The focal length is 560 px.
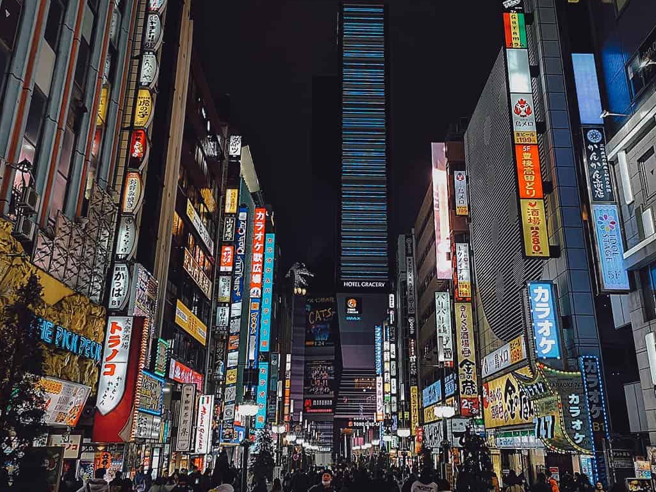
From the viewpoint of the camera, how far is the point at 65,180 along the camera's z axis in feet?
66.0

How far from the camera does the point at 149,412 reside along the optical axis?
25.6m

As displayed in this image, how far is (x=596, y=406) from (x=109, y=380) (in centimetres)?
1991

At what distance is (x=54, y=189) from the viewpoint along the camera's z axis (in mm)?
19257

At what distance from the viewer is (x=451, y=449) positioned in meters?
40.6

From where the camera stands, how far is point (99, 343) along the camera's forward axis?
69.3ft

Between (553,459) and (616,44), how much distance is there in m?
19.3

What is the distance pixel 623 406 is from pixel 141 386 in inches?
828

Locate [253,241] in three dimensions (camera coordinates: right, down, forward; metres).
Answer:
(-6.98, -0.45, 52.75)

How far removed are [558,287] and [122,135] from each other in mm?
21810

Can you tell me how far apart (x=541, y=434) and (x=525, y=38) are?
20061 mm

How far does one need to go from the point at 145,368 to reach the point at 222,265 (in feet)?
66.3

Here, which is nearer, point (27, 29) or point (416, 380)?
point (27, 29)

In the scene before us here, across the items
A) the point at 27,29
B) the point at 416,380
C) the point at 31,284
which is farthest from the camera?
the point at 416,380

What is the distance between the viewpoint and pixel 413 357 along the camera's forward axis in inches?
2584

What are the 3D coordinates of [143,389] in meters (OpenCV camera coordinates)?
(-8.01, 6.25, 24.58)

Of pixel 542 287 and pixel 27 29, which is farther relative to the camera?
pixel 542 287

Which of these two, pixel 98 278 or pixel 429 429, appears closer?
pixel 98 278

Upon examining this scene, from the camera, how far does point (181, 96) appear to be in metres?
35.3

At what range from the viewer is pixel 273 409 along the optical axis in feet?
256

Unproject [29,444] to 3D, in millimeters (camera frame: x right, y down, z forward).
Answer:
(-4694, 3129, 8960)

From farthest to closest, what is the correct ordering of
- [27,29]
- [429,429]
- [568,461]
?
1. [429,429]
2. [568,461]
3. [27,29]

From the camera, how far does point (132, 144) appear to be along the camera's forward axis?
25.0 metres
